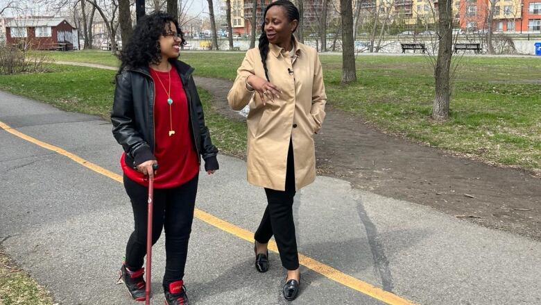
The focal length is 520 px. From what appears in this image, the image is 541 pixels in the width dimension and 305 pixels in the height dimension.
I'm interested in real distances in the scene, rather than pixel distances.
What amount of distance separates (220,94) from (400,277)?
1159cm

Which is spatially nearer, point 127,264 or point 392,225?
point 127,264

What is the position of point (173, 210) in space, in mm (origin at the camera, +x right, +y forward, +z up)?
(-609, 3260, -362)

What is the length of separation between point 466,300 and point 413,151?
15.0ft

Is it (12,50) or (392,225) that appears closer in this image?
(392,225)

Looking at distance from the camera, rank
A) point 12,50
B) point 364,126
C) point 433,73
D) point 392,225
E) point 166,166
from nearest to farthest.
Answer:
point 166,166 < point 392,225 < point 364,126 < point 433,73 < point 12,50

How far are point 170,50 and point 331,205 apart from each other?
2.81 meters

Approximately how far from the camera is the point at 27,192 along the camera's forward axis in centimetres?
586

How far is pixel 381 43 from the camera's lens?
6181cm

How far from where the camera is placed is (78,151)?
7902mm

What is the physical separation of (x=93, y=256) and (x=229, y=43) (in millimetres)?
52938

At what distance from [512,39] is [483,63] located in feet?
72.4

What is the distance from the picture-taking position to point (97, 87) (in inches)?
642

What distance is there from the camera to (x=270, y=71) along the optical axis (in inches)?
130

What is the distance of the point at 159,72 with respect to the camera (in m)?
3.11

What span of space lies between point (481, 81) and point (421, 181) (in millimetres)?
11671

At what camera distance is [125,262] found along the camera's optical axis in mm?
3451

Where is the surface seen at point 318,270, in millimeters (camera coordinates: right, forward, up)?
(359, 3855, -877)

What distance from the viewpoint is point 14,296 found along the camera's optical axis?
11.2ft

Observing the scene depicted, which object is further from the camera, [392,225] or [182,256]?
[392,225]

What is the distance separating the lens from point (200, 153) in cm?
331

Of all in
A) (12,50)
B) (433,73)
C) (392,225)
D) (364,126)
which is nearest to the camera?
(392,225)

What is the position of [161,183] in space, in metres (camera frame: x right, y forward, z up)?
(-0.66, 3.11, -0.19)
